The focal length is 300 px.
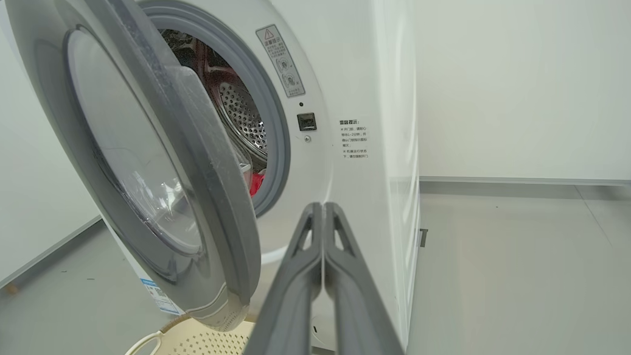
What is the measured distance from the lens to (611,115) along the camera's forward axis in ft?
2.355

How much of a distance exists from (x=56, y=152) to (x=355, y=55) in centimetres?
120.1

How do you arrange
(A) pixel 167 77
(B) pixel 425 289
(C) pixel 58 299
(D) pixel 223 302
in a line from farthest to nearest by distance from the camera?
1. (C) pixel 58 299
2. (B) pixel 425 289
3. (D) pixel 223 302
4. (A) pixel 167 77

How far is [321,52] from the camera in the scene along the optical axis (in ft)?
1.007

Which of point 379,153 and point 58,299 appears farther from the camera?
point 58,299

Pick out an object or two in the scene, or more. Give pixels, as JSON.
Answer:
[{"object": "drum", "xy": [241, 112]}]

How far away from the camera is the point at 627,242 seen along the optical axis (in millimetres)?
682

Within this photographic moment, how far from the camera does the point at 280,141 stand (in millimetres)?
385

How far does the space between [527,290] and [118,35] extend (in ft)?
2.559

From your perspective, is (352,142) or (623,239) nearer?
(352,142)

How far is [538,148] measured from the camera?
31.72 inches

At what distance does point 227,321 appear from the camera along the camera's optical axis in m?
0.300

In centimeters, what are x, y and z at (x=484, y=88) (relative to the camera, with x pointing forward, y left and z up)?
(78.2, -42.4, 22.3)

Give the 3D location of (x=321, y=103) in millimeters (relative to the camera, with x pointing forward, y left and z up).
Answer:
(338, -6, 80)

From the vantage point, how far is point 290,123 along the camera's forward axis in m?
0.372

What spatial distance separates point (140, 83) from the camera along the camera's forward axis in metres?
0.176

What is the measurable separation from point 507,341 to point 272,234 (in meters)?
0.472

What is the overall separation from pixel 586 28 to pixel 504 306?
617 millimetres
